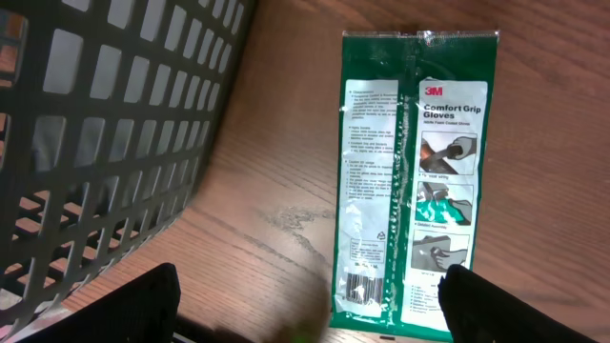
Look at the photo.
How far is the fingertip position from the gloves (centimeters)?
21.9
